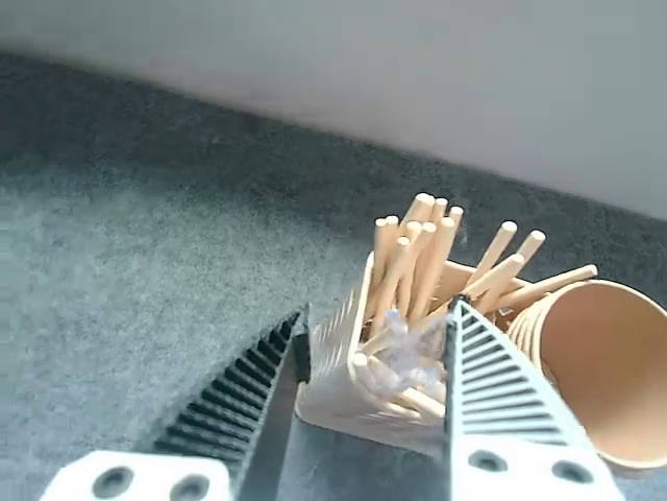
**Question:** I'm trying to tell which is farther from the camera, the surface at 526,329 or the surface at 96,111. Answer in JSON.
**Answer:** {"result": "surface at 96,111"}

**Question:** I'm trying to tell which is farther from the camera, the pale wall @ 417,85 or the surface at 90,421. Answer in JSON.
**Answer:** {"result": "pale wall @ 417,85"}

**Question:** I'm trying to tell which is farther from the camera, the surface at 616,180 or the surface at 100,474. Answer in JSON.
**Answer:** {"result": "surface at 616,180"}

